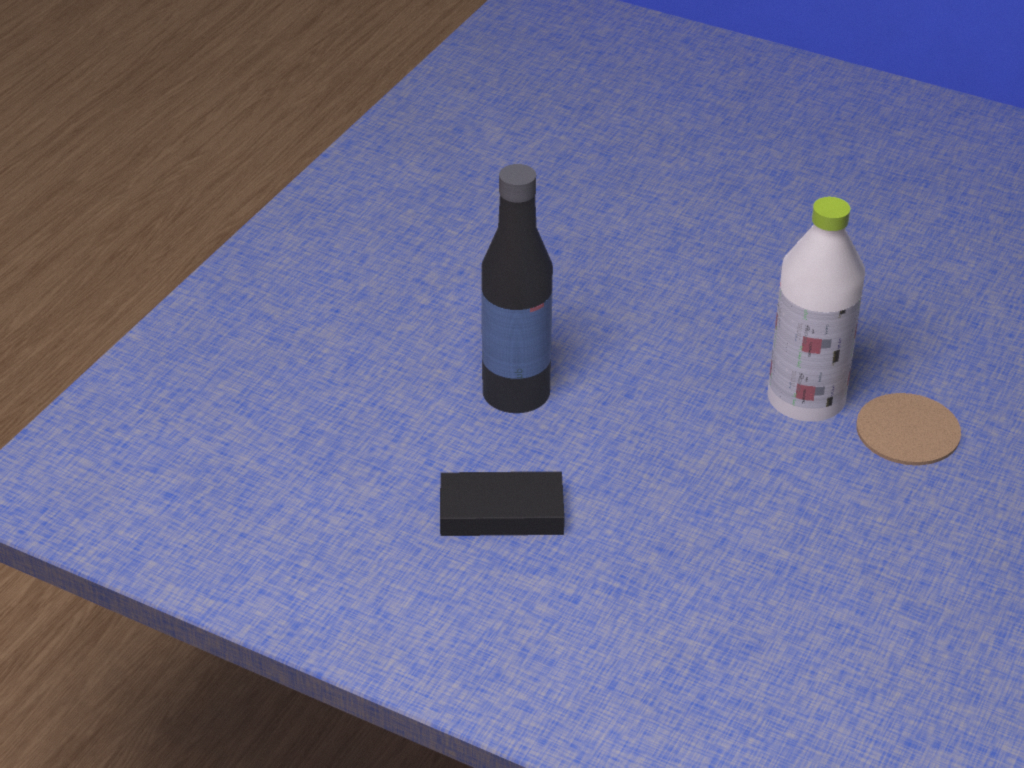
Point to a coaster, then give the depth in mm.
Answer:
(908,429), 1696 mm

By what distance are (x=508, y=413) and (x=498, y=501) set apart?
13.4 cm

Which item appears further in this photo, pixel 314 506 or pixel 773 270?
pixel 773 270

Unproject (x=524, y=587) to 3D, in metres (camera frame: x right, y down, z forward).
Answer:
(0.010, 0.161, 1.559)

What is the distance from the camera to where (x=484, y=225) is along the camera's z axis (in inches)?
75.86

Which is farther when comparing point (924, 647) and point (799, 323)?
point (799, 323)

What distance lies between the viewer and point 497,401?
1714 mm

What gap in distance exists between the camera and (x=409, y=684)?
1483 millimetres

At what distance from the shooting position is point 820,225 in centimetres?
160.1

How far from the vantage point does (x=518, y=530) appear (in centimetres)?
159.8

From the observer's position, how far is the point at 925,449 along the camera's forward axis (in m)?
1.677

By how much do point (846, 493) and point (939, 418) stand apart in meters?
0.128

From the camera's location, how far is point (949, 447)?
5.509 feet

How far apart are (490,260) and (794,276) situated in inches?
9.91

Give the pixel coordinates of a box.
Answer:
[501, 503]

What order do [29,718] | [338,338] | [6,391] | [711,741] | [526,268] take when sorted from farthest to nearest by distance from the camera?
[6,391] > [29,718] > [338,338] > [526,268] > [711,741]

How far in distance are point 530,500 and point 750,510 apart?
18.3 centimetres

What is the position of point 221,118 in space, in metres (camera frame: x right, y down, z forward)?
(-0.470, -0.430, 3.186)

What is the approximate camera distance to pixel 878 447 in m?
1.679
